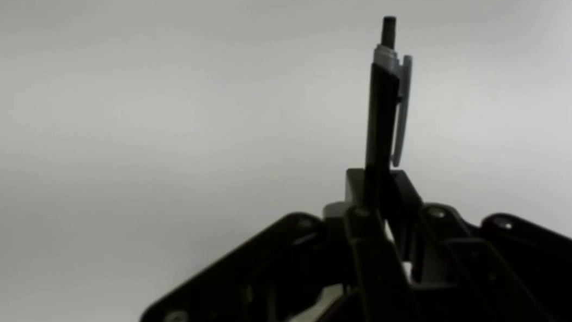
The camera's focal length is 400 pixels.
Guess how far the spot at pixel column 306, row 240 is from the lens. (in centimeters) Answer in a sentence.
Measured from the camera, the spot at pixel column 306, row 240 is 11.4cm away.
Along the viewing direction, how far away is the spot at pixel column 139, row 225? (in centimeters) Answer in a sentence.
The camera depth at the spot at pixel column 139, row 225 is 44.4cm.
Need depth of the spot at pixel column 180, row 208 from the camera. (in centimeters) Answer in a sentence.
From where the picture was taken, the spot at pixel column 180, row 208 is about 43.7cm away.
